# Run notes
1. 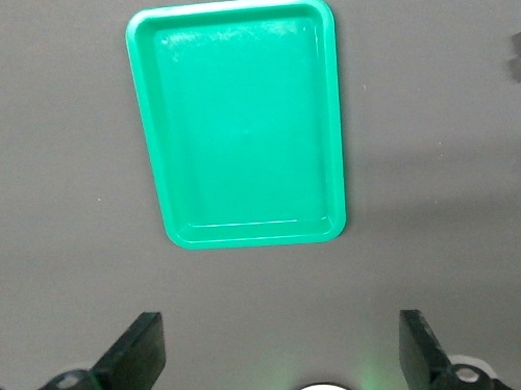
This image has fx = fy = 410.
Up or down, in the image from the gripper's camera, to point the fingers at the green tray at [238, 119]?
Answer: In image space, the end effector points at the green tray at [238, 119] after moving up.
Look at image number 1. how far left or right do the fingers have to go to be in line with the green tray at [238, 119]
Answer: The side offset from the fingertips to the green tray at [238, 119] works out to 8.8cm left.
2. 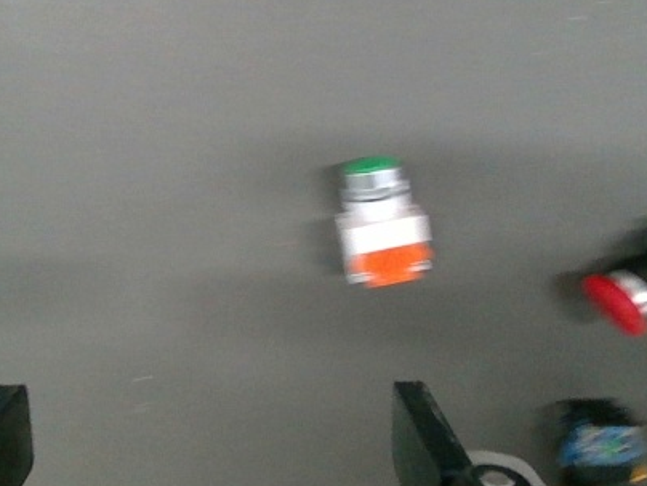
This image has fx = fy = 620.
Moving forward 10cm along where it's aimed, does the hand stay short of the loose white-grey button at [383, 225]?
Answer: yes
